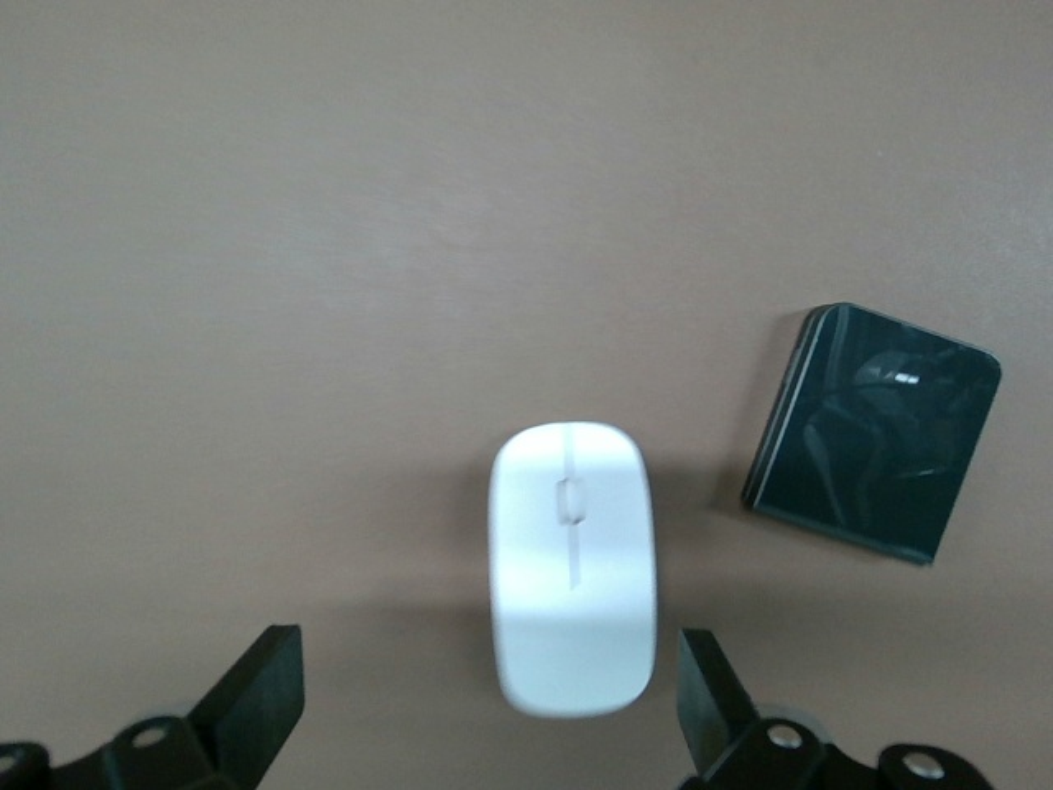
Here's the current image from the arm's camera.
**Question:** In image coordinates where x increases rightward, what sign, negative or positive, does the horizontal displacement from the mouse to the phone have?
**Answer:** Positive

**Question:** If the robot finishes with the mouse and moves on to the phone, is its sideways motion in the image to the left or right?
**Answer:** Right

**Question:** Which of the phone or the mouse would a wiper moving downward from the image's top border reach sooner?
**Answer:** The phone

